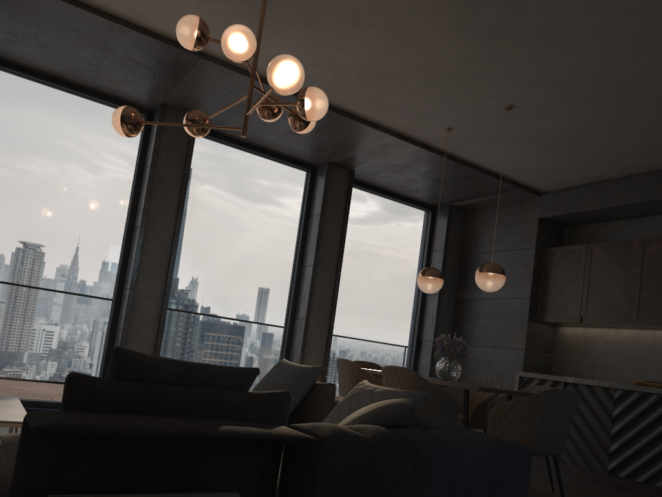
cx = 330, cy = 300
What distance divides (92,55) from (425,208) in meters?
4.41

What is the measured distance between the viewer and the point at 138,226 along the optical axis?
17.7ft

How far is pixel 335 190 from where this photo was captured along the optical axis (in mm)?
6567

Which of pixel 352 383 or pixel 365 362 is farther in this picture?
pixel 365 362

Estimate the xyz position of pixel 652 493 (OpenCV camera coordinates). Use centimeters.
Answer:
(284, 170, 504)

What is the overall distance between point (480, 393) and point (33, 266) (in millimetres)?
4273

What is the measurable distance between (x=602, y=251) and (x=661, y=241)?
0.61 meters

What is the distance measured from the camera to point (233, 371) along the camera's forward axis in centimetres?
205

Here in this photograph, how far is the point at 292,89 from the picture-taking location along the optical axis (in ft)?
9.18

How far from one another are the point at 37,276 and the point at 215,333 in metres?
1.78

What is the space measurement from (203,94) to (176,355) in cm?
255

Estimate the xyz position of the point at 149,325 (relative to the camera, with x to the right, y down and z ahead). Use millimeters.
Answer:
(-1723, 231, 5423)

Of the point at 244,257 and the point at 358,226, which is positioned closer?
the point at 244,257

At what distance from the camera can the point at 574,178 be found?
610cm

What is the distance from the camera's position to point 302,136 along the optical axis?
5.83 metres

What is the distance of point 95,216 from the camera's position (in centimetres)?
542

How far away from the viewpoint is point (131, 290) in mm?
5306

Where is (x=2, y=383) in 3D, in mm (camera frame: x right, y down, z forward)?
(-2880, 722, 5001)

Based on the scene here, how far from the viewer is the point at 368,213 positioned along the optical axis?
7.15 metres

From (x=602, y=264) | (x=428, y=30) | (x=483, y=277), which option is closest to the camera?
(x=428, y=30)

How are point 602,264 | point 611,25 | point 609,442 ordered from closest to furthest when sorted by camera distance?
point 611,25 < point 609,442 < point 602,264

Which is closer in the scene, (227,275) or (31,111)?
(31,111)

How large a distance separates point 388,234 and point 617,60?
376 centimetres
